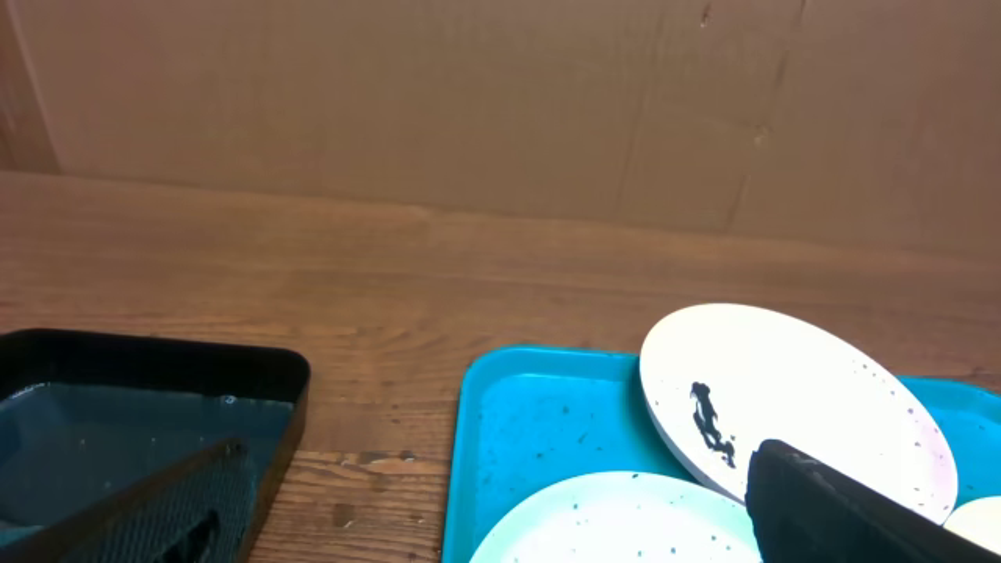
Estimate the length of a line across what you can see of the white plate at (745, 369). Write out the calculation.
True span ≈ 18.6 cm
Edges: (644, 392), (936, 425)
Span in pixels = √((936 - 644)² + (425 - 392)²) = 294 px
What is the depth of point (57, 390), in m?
0.304
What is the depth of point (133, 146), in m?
0.572
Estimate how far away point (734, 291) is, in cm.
50.6
